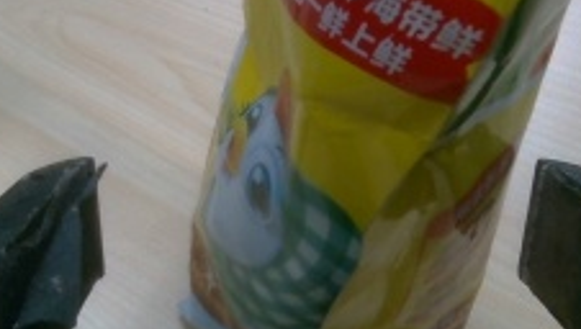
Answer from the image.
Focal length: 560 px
Which one's nearer, the spot at pixel <116, 124> or the spot at pixel <415, 230>?
the spot at pixel <415, 230>
The spot at pixel <186, 140> from the spot at pixel <62, 37>, distance? Roughly is fine.
10 centimeters
Estimate the true distance between the spot at pixel <368, 266> and the spot at pixel <415, 230>. Roughly is fine.
1 centimeter
Could you figure out which of the spot at pixel <62, 37> and the spot at pixel <186, 140> is farther away?
the spot at pixel <62, 37>
What's the depth to the spot at pixel <332, 248>? Roughly is fine.
10 centimeters
What's the distance to the spot at pixel <29, 93> from the camera position? Roughly is fine.
23 centimeters
Is the spot at pixel <368, 266> in excess of 5 centimeters from the lens?
yes
What's the length of the vector from the spot at pixel <332, 248> to the spot at pixel <29, 93>? Roughly is fine.
19 centimeters
